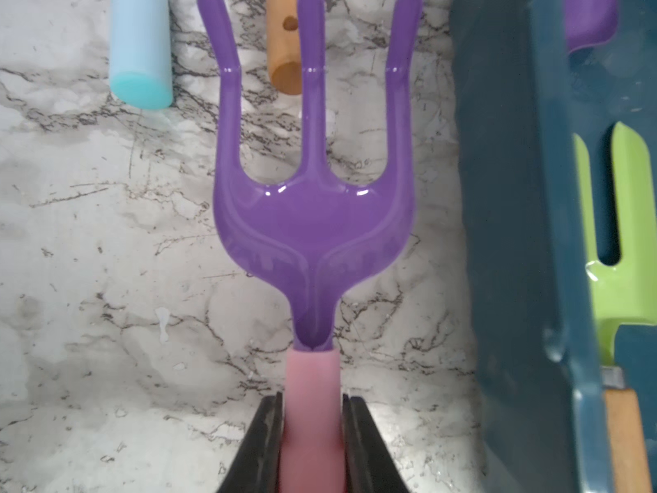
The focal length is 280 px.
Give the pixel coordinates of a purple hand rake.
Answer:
[314,230]

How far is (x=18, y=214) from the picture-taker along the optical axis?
0.405ft

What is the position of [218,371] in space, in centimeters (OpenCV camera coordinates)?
(-5.3, 5.6, 12.6)

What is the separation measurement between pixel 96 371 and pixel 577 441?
17.5 cm

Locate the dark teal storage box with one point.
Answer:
(506,212)

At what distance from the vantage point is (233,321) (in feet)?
0.422

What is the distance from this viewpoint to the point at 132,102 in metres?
0.122

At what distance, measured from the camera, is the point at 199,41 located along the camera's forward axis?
0.453 ft

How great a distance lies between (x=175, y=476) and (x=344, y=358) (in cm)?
9.4

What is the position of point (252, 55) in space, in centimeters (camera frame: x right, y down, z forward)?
(-3.9, -9.1, 14.0)

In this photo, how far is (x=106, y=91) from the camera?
132 mm

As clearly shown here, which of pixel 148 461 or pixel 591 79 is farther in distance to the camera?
pixel 591 79

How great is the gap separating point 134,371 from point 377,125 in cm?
16.3

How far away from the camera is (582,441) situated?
0.065 m

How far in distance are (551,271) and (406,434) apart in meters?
0.100

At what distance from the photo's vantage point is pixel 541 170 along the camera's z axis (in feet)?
0.236

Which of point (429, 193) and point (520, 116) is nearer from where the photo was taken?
point (520, 116)

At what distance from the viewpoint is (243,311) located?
0.130 meters

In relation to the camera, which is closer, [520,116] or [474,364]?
[520,116]
